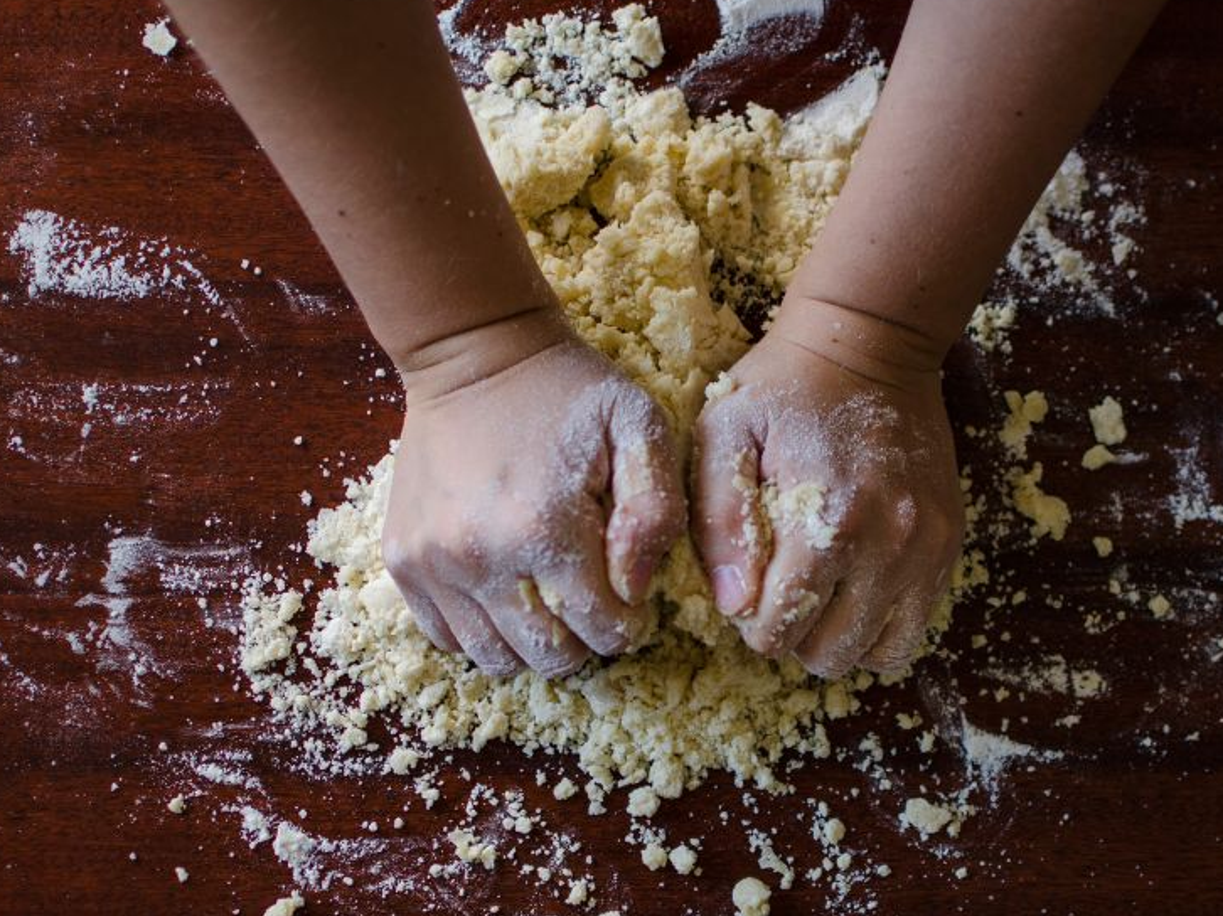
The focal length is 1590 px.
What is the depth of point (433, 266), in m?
0.479
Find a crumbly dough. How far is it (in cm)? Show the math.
Pixel: (674, 334)
Endpoints: (536, 745), (651, 19)
Size in pixels = √((651 − 536)² + (745 − 19)²) = 735 px
Physical size ≈ 25.0 cm
Distance from the camera = focal length × physical size / size in pixels = 1590 × 25.0 / 735 = 54.1 cm
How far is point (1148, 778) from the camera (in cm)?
55.3
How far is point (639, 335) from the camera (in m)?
0.529
